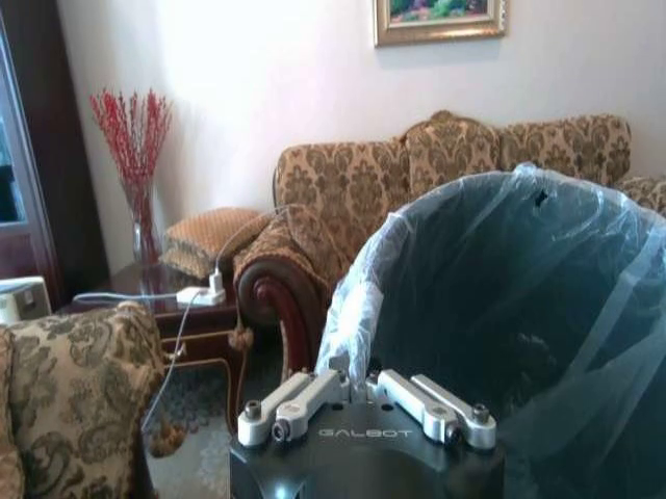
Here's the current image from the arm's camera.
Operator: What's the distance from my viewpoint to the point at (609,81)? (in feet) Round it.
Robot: 7
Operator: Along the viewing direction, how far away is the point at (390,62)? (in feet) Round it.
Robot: 7
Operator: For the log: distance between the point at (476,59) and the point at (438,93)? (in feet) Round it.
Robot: 1
